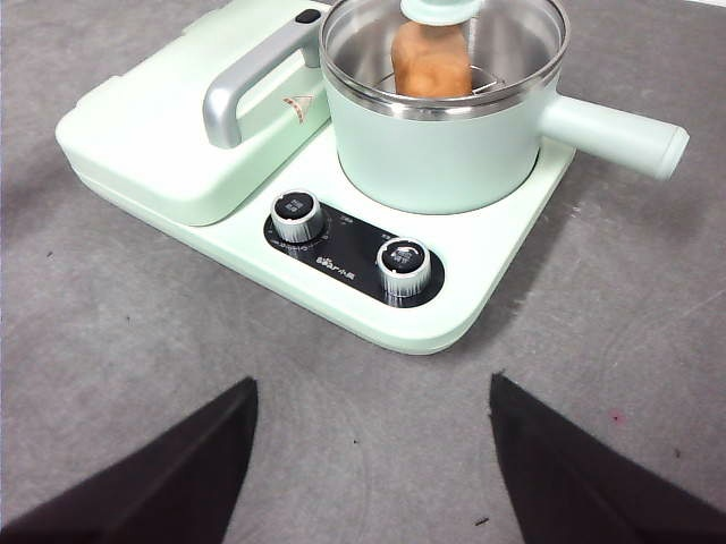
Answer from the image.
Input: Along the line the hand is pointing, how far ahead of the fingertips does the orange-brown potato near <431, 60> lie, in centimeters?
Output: Approx. 24.7 cm
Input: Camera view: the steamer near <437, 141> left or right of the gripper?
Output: Right
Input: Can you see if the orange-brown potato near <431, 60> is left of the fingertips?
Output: No
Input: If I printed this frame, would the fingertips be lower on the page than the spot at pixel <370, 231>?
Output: Yes
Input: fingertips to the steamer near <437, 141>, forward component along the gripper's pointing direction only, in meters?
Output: Approx. 0.206 m
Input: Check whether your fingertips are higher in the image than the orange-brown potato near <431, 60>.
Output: No
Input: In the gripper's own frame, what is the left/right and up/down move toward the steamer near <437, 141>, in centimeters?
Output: Right 3.8 cm and up 3.4 cm
